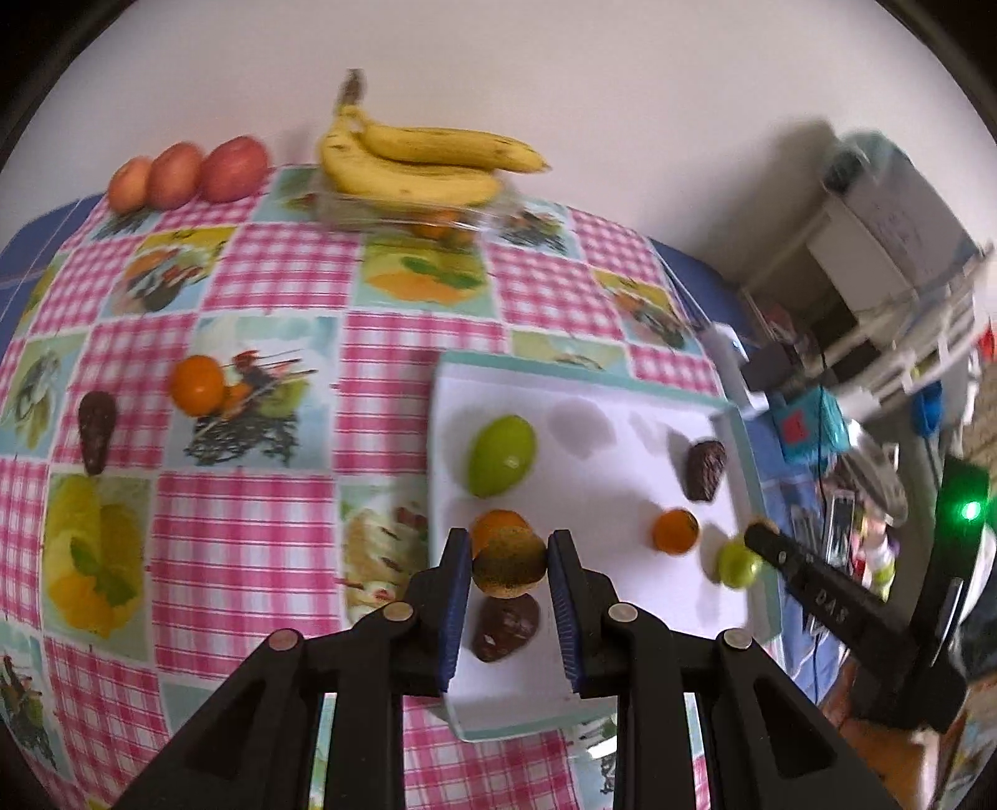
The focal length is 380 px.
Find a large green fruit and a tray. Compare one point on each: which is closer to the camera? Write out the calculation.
Large green fruit: pixel (503, 451), depth ≈ 21.6 cm
Tray: pixel (610, 437), depth ≈ 29.2 cm
Depths: 21.6 < 29.2
Answer: large green fruit
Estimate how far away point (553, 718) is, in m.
0.174
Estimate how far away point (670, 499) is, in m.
0.288
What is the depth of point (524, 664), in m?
0.200
